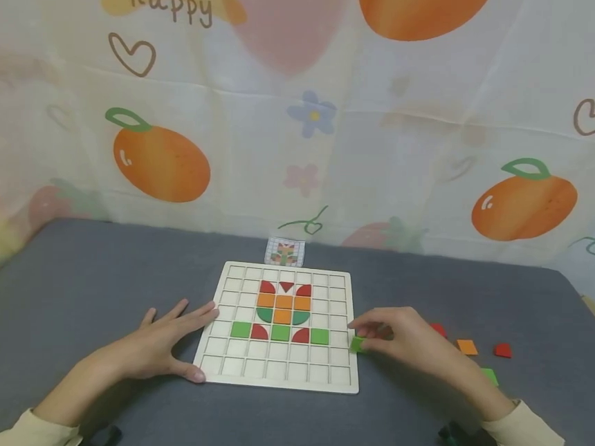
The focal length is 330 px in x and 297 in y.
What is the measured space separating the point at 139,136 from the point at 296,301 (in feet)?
1.227

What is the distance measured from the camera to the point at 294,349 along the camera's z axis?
0.478 metres

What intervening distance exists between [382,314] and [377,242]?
0.245 m

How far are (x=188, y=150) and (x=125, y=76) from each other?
0.132 m

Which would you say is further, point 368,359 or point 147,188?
point 147,188

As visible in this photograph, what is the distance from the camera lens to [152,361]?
392 mm

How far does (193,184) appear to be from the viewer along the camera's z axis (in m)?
0.573

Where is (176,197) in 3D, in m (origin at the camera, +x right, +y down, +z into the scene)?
(-0.215, -0.050, 0.598)

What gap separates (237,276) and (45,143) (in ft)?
1.283

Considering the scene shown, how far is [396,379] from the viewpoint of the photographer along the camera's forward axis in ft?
1.491

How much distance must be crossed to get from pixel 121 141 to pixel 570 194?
72.1 centimetres

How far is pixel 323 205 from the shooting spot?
0.586 m

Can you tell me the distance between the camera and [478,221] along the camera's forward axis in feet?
1.974

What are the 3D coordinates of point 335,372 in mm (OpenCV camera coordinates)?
(53, 229, 457)

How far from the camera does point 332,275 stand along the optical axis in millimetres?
593

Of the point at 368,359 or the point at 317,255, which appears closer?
the point at 368,359

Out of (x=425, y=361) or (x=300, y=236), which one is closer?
(x=425, y=361)

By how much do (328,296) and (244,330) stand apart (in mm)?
151

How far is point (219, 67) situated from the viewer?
0.427m

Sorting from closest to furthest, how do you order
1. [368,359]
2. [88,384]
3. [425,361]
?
[88,384]
[425,361]
[368,359]

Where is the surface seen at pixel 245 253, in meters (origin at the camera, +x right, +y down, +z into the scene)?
(-0.095, 0.063, 0.620)

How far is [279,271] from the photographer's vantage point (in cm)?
59.0

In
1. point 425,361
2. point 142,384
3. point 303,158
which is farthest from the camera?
point 303,158
